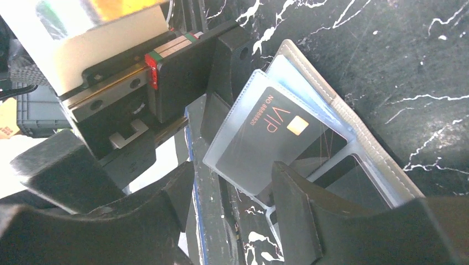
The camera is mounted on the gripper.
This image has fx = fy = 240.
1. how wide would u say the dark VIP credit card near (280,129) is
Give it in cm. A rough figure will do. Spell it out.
Four centimetres
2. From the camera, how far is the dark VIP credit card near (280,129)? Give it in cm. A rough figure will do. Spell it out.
Fourteen centimetres
